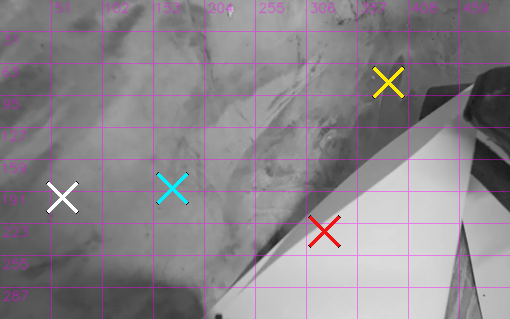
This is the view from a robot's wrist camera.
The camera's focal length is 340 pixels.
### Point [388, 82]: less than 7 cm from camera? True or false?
False

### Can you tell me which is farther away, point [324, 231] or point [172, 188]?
Point [324, 231]

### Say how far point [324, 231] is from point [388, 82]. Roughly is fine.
Approx. 7 cm

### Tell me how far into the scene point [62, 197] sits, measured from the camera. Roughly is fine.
Approx. 7 cm

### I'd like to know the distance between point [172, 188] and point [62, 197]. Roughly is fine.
Approx. 3 cm

